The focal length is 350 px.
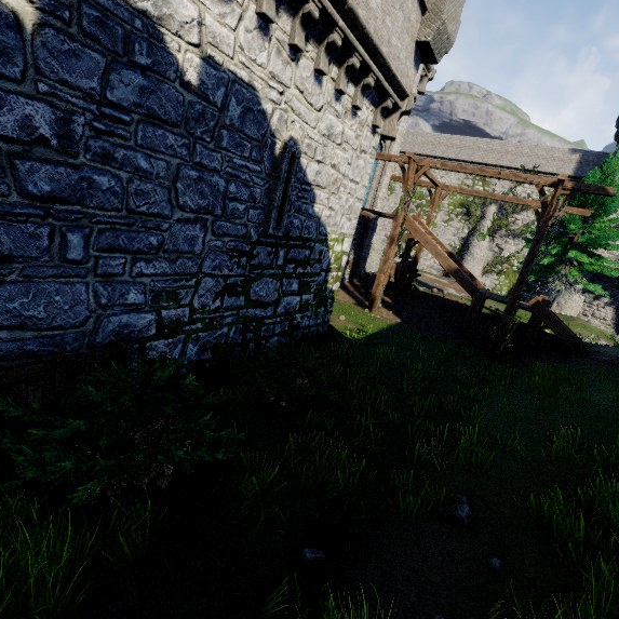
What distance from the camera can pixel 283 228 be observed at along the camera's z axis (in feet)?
28.8

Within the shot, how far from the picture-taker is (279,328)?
10508 mm

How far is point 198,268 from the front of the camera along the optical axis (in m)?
7.13

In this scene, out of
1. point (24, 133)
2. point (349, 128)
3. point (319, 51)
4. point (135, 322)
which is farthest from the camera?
point (349, 128)

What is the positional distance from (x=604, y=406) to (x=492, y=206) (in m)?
35.7

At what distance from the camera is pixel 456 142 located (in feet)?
132

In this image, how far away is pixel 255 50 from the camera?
643 centimetres

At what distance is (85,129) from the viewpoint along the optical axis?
15.4 ft

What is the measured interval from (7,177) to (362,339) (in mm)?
11155

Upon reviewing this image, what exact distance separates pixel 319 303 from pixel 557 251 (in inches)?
668

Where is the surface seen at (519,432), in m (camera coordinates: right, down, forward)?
(4.93, 2.90, 8.04)

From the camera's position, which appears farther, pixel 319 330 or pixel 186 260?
pixel 319 330

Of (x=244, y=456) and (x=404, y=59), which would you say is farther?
(x=404, y=59)

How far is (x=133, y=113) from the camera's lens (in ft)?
16.8

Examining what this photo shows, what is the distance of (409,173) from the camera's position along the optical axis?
16.3 metres

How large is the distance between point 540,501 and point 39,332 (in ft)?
27.0

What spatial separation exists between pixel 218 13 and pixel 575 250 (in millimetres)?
22262

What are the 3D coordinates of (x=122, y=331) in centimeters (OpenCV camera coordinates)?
(-332, 39, 622)

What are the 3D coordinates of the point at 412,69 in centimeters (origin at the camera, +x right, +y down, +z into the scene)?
(325, -757, 1082)

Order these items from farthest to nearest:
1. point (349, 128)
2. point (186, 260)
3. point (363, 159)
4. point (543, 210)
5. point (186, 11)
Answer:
point (543, 210) → point (363, 159) → point (349, 128) → point (186, 260) → point (186, 11)

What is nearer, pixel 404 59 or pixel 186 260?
pixel 186 260

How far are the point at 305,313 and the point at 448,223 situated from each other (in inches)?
1436

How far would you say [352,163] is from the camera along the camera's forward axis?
35.0 ft
